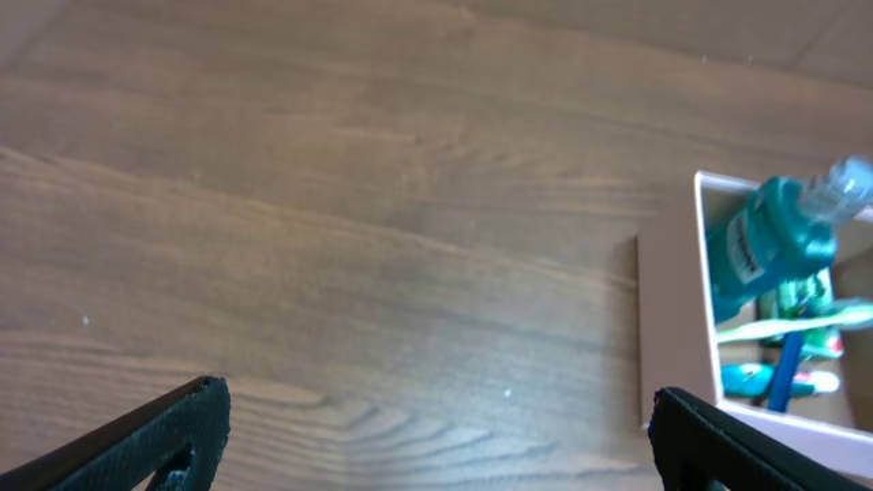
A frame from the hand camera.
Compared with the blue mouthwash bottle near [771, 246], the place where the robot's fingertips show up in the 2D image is lower.
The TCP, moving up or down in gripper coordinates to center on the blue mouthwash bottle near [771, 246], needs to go 6.3 cm down.
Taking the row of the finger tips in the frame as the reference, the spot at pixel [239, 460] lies below it.
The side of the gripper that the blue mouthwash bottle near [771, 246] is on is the right.
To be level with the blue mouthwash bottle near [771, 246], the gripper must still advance 20.8 cm.
